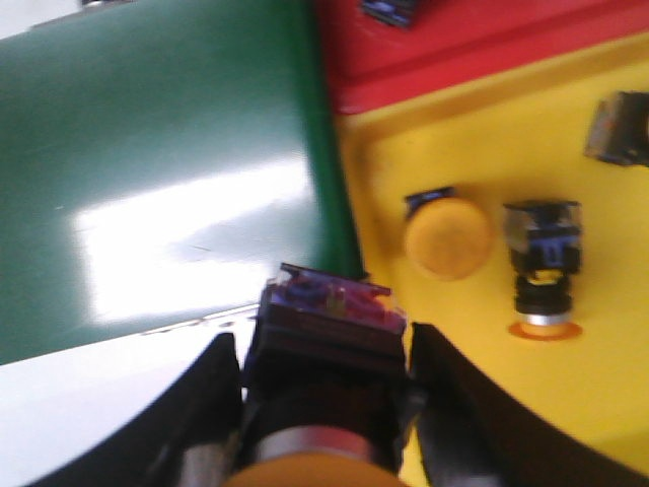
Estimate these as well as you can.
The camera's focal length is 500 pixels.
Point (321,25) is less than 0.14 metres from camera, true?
No
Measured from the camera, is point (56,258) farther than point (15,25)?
No
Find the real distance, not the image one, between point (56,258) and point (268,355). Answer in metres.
0.19 metres
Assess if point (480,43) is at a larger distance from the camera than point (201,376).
Yes
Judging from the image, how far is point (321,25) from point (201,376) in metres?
0.24 metres
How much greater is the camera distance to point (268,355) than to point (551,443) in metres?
0.03 metres
